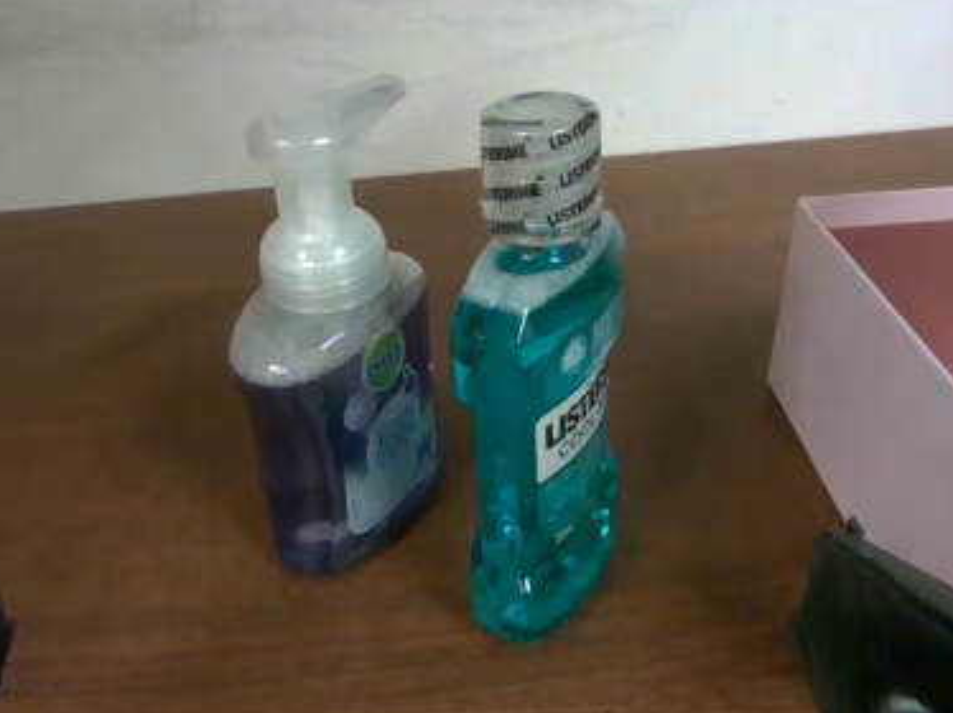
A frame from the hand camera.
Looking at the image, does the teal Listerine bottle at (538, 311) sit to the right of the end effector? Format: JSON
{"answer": true}
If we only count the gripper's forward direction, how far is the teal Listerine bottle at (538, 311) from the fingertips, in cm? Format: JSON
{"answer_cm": 11.6}
